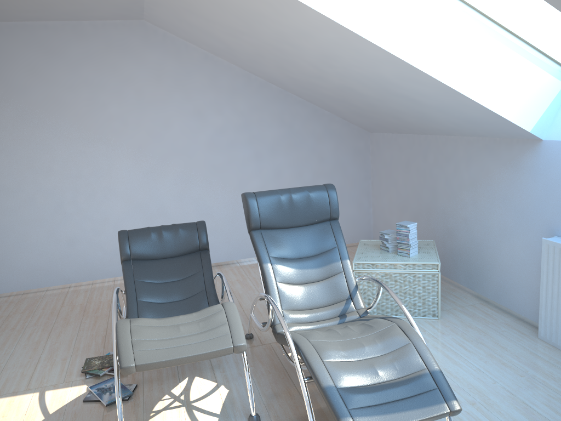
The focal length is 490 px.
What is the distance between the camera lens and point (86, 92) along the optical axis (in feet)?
17.6

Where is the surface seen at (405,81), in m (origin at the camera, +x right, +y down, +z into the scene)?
(0.93, -0.97, 3.64)

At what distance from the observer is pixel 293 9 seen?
3142 mm

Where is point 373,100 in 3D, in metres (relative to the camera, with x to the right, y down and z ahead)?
(0.89, -1.04, 4.61)

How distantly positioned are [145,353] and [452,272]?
3.49 meters

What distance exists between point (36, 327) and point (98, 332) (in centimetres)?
68

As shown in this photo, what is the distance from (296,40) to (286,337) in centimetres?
228

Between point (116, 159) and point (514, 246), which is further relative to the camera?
point (116, 159)

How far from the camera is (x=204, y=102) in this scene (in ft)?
18.8

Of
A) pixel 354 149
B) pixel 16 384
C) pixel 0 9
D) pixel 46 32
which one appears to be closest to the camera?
pixel 16 384

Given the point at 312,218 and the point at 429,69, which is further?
the point at 312,218

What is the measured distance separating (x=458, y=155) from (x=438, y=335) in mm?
1743

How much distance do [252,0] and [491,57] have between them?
171 cm

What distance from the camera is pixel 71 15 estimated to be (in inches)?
195

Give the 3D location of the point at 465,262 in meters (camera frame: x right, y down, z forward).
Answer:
(1.80, 0.50, 4.72)

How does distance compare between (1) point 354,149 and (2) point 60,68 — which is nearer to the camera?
(2) point 60,68

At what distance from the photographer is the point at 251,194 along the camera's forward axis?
366cm

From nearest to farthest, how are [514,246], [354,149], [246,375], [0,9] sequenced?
1. [246,375]
2. [514,246]
3. [0,9]
4. [354,149]

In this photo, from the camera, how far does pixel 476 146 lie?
4.36 m

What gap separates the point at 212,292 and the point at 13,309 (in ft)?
8.66

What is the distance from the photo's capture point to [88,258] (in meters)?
5.67

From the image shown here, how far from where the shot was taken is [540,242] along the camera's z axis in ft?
12.4

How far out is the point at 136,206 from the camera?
5718 millimetres
